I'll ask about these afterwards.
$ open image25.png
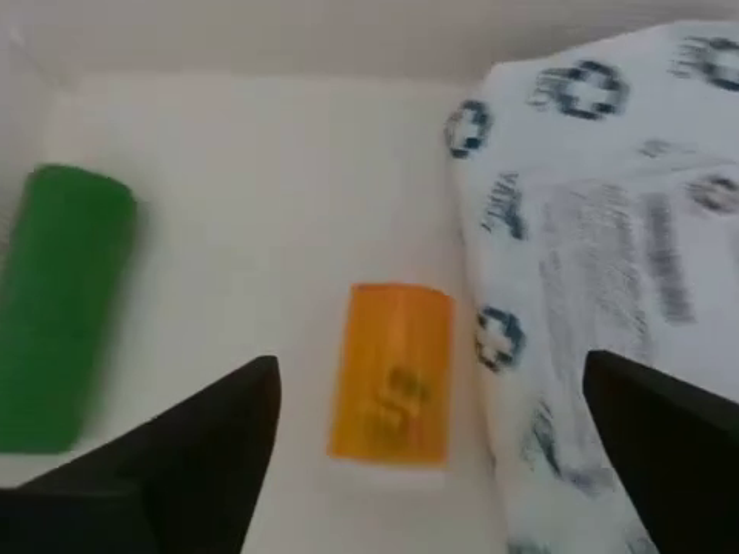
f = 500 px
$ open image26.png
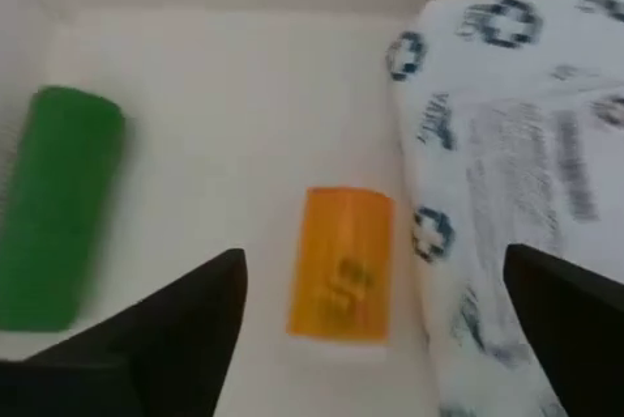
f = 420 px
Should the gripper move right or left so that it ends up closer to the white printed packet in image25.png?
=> right
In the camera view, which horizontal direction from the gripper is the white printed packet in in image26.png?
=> right
